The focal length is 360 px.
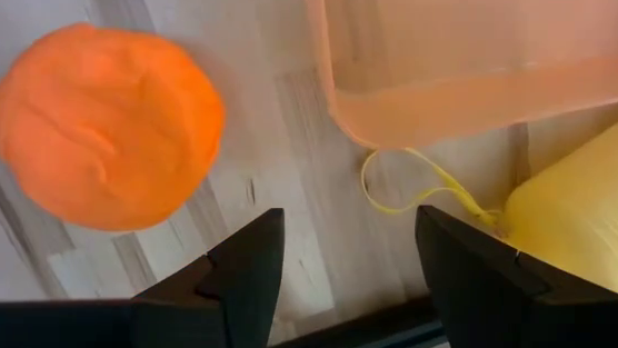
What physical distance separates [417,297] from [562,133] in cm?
13.1

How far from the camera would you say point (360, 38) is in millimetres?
171

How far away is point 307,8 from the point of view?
0.538ft

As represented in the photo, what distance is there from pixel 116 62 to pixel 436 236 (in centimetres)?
10.5

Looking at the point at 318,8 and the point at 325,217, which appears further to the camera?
the point at 325,217

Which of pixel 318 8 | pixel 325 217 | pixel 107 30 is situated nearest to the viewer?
pixel 107 30

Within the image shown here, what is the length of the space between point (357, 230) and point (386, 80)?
8.3 cm

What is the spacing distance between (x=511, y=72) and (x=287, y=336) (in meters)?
0.198

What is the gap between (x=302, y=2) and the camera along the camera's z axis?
0.163 m

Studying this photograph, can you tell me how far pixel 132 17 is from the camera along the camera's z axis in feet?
0.508

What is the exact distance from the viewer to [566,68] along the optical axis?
0.626 ft

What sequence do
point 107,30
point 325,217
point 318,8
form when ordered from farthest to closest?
point 325,217, point 318,8, point 107,30

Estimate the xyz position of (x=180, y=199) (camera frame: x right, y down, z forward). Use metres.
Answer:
(-0.045, 0.009, 0.129)

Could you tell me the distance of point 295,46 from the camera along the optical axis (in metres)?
0.168

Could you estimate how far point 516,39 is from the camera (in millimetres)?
182

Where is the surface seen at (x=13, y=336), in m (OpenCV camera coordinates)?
(-0.028, 0.015, 0.035)

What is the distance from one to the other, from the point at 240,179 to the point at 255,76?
2.03 inches

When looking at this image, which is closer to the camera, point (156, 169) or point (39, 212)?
point (156, 169)

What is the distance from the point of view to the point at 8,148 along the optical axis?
11.5 cm

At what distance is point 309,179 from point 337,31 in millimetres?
74

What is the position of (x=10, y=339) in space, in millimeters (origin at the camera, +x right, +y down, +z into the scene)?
(-28, 16, 36)

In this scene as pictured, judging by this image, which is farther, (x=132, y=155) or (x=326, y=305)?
(x=326, y=305)

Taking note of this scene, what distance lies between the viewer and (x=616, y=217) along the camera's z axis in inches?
6.08
